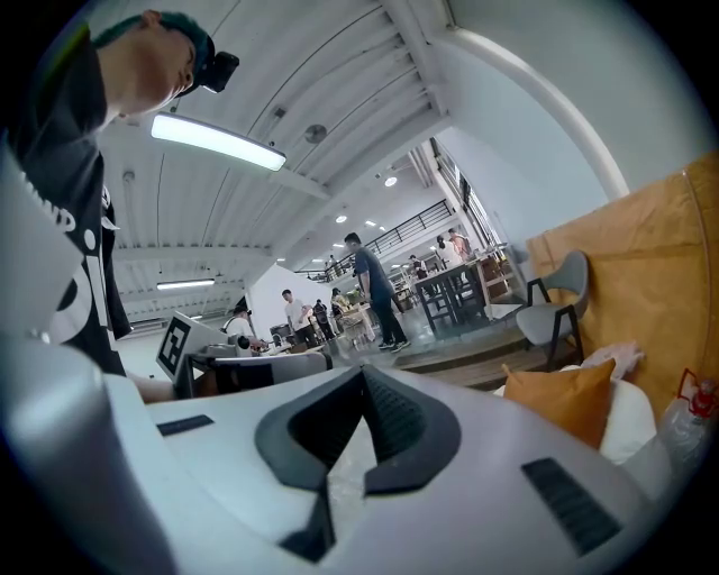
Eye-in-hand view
how far away is the spot at pixel [507, 329] from the camera in this shot
(in m)
Its depth is about 1.41 m.

Taking depth into account, what's the distance between the spot at pixel [497, 372] and the spot at pixel [229, 198] (m)?
About 3.40 m, straight-line.

Tell me the distance between the spot at pixel [256, 218] and the spot at pixel [331, 130]. (in m)
Around 1.71 m, point to point.

farther from camera: the spot at pixel [517, 243] or the spot at pixel [495, 308]?
The spot at pixel [495, 308], it's more distant.

What's the range from the camera to the spot at pixel [229, 198] (m)?
It's roughly 1.71 m from the lens.

Taking the spot at pixel [497, 372] as the reference, how far behind it is the spot at pixel [256, 218] in depth (m)?
It's 1.24 m deeper.

